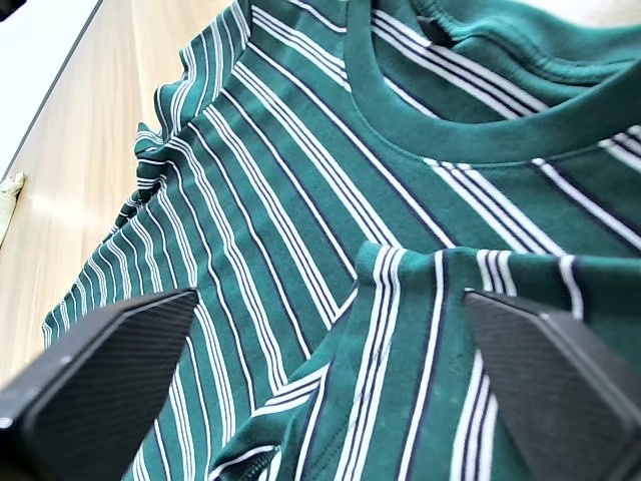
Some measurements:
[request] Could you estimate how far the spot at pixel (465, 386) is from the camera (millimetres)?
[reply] 96 millimetres
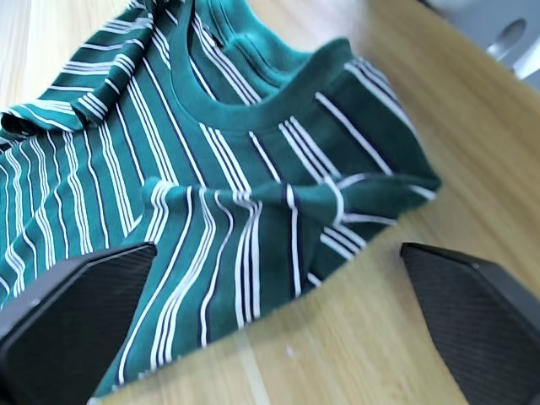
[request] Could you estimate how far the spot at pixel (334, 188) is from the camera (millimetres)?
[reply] 101 millimetres
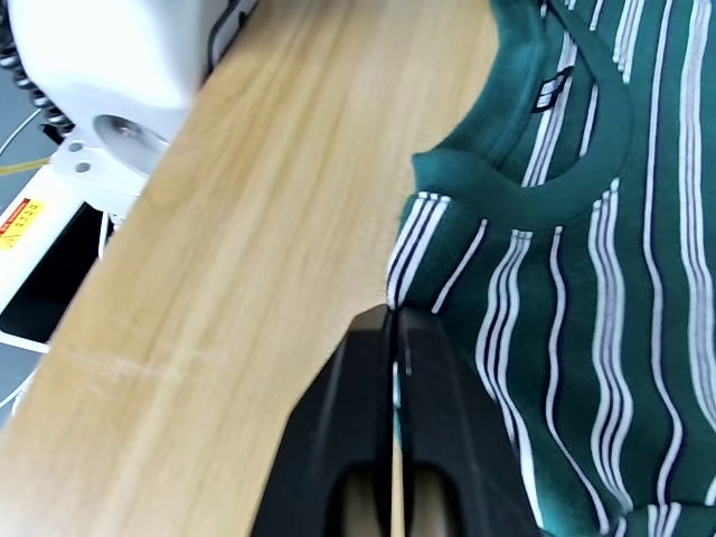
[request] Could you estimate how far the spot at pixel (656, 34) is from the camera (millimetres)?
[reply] 165 millimetres
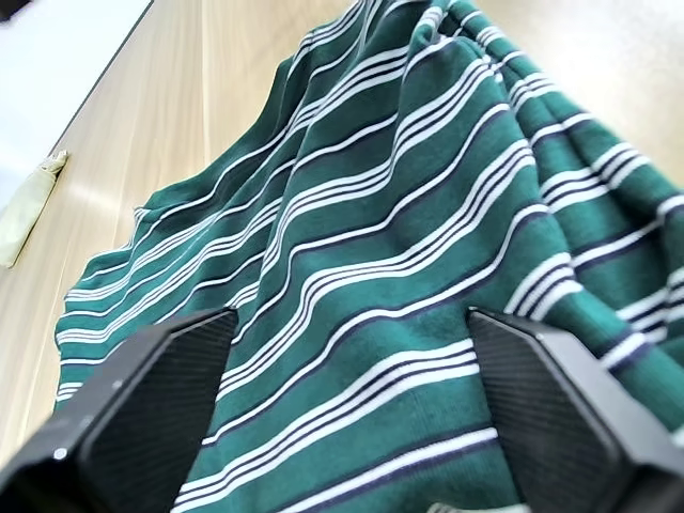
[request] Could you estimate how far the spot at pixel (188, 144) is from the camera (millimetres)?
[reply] 264 millimetres
